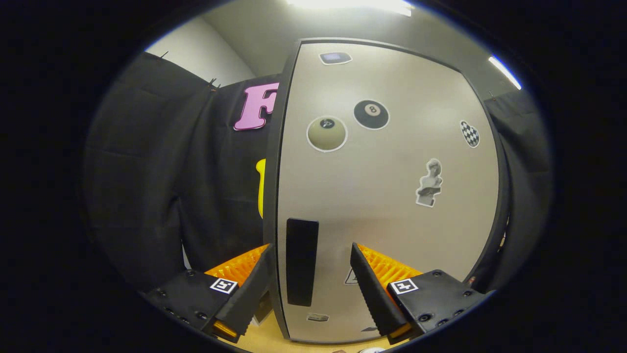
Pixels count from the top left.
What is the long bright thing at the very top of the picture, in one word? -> Light
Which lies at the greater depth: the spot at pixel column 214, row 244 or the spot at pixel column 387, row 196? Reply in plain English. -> I think the spot at pixel column 214, row 244.
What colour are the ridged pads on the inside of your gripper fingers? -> The ridged pads on your gripper fingers are orange.
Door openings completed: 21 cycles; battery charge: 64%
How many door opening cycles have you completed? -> I have completed 21 door opening cycles.
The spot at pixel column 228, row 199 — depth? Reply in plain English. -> The depth is 649 mm.
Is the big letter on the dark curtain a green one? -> No, the big letter on the dark curtain is pink.
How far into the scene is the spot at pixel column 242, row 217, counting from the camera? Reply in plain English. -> It's about 636 mm away.
